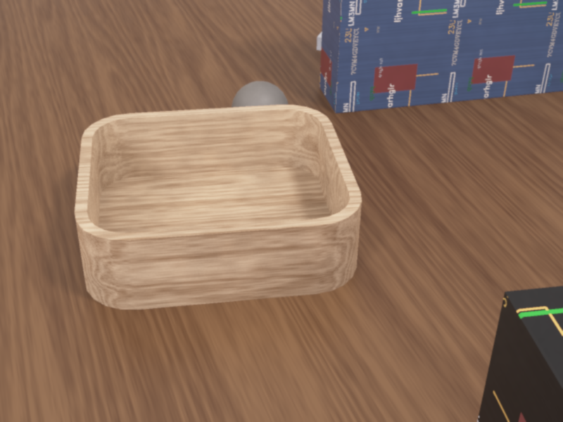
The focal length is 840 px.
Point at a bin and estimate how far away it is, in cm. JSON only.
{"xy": [214, 190], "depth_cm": 67.0}
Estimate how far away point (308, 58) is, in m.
0.893
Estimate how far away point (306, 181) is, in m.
0.683
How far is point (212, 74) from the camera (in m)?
0.855
